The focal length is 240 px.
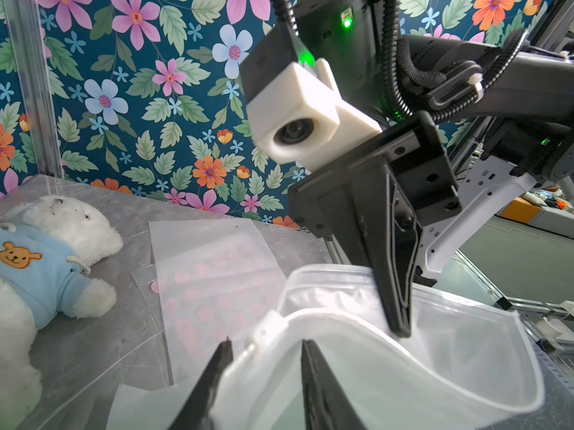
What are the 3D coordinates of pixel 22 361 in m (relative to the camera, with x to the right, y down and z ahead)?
(-0.261, 0.136, 0.219)

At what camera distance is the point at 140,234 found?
478mm

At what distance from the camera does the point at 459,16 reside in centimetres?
52.4

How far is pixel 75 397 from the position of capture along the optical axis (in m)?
0.26

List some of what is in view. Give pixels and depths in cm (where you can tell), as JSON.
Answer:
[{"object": "translucent zip-top bag", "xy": [423, 371]}, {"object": "zipper", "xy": [348, 316], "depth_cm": 10.0}]

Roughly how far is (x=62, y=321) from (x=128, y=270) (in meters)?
0.11

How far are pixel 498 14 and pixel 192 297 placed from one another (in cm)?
81.0

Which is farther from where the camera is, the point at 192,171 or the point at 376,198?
the point at 192,171

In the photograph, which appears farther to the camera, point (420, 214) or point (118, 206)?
point (118, 206)

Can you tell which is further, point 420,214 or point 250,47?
point 250,47

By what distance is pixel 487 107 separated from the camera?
9.29 inches

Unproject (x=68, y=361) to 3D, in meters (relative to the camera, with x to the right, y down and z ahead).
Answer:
(-0.270, 0.169, 0.277)

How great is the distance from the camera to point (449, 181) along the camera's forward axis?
155 millimetres

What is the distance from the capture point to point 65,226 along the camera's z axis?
12.32 inches

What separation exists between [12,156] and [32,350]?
0.40 metres

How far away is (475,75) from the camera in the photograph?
7.54 inches

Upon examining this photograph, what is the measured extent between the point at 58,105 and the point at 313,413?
0.72m

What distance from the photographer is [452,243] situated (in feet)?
1.31
